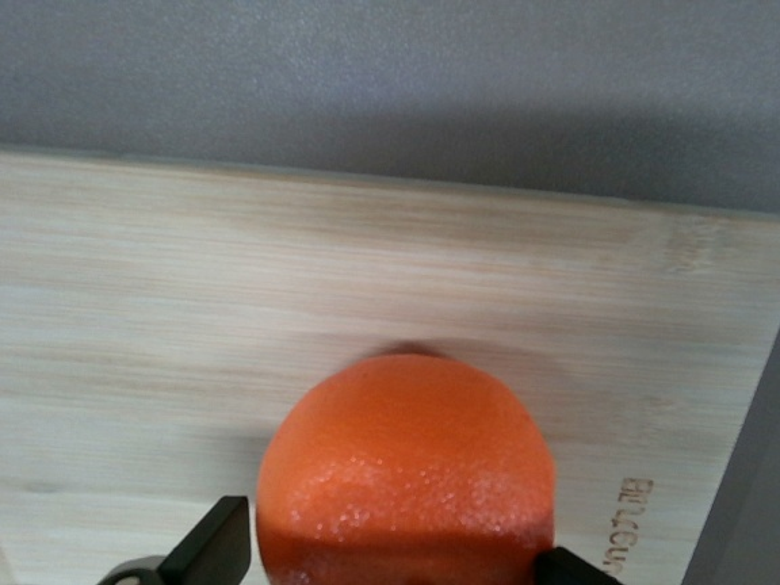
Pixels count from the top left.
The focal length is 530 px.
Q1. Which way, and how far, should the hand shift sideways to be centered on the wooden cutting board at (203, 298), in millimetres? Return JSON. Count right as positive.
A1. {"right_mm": -55}

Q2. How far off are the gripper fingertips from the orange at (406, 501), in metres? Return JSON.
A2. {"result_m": 0.058}

